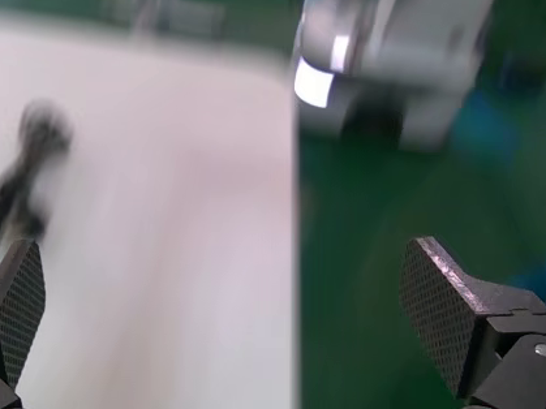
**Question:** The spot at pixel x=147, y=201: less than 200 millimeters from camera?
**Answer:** No.

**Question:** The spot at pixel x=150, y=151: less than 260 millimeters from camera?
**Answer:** No.

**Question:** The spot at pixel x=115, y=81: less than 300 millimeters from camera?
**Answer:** No.

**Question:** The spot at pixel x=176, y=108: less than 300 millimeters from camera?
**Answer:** No.

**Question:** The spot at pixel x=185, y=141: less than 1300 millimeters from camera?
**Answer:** Yes.

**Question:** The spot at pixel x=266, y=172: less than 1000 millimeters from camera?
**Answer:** Yes.

